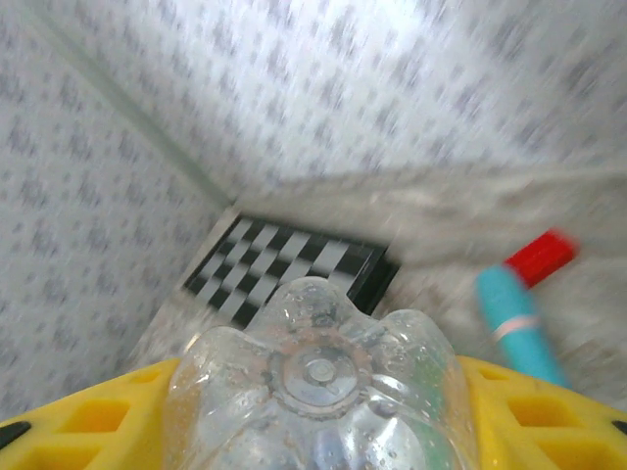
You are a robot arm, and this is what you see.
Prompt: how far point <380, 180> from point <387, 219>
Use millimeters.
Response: around 97 millimeters

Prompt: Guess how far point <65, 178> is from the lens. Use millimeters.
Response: around 675 millimeters

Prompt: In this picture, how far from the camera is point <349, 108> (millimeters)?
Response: around 549 millimeters

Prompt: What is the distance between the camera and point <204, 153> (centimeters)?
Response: around 81 centimeters

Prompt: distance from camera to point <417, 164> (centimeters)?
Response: around 58 centimeters

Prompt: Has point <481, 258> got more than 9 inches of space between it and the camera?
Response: yes

